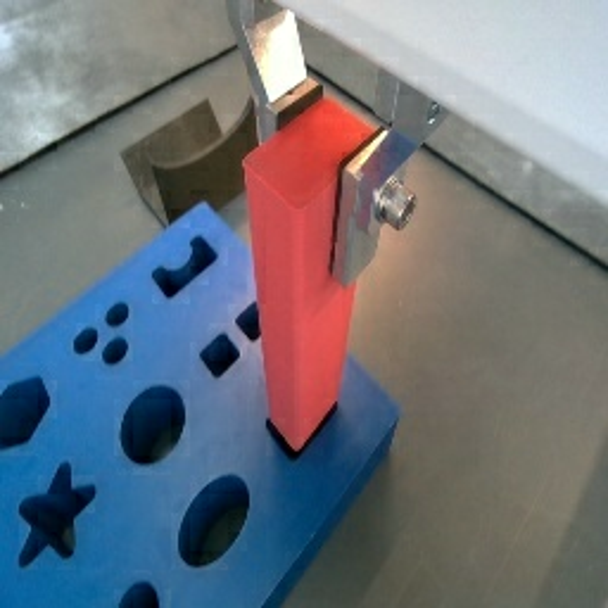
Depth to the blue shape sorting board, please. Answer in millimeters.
Approximately 232 millimetres.

